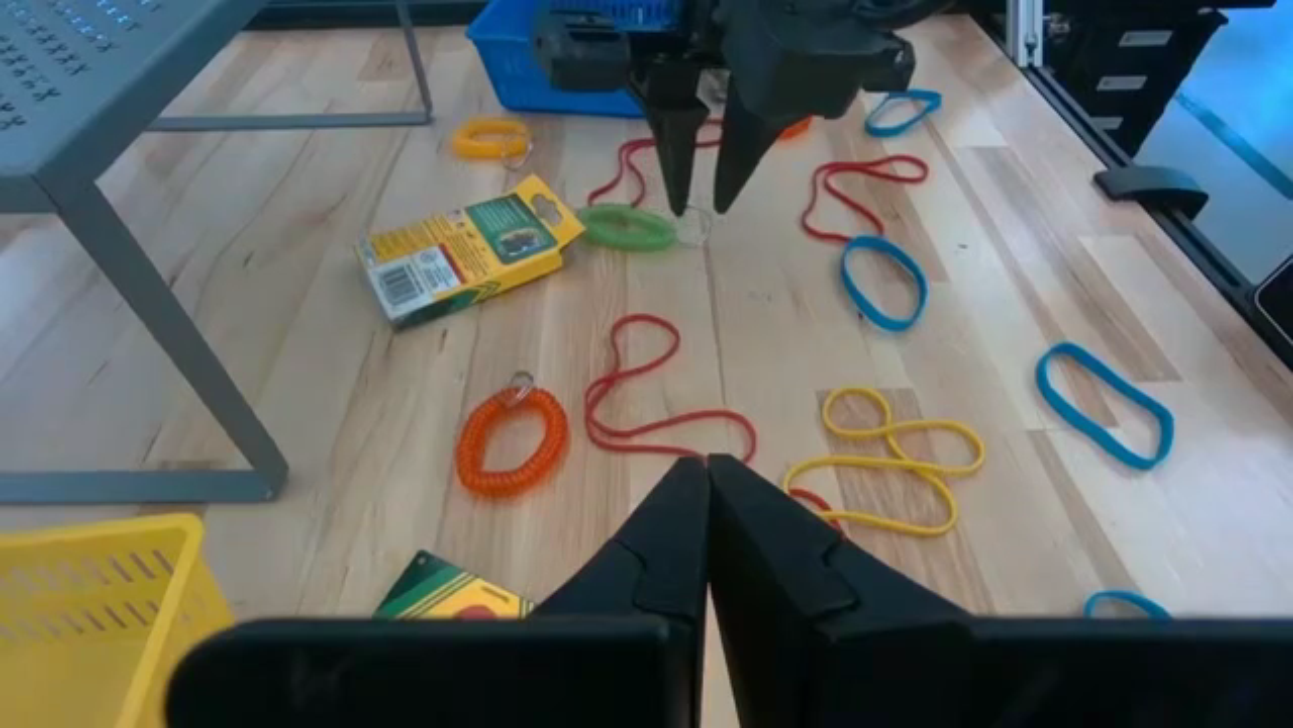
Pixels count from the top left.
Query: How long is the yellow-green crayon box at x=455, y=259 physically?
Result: 117 mm
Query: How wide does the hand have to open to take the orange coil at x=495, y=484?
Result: 54 mm
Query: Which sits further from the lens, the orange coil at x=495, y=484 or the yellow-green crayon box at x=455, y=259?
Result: the yellow-green crayon box
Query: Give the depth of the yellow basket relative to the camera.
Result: 218 mm
